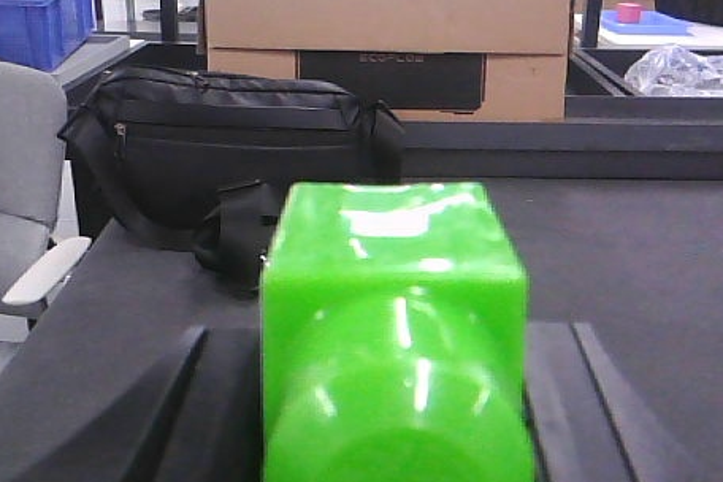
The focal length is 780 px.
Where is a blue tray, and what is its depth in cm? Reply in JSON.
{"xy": [638, 29], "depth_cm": 222.6}
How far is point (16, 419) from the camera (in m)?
0.555
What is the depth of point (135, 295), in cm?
71.7
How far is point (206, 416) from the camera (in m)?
0.087
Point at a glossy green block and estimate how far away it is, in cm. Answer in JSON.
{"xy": [398, 466], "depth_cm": 7.5}
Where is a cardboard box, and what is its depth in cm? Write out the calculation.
Position in the image: (447, 34)
Opposite edges: (203, 27), (569, 36)
Apparent span = √((569 − 203)² + (36 − 27)²) = 366 px
Real span ≈ 45.1 cm
Distance from the camera = focal length × real span / apparent span = 780 × 45.1 / 366 = 96.1 cm
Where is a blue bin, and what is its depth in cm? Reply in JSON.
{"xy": [18, 13], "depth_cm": 146.5}
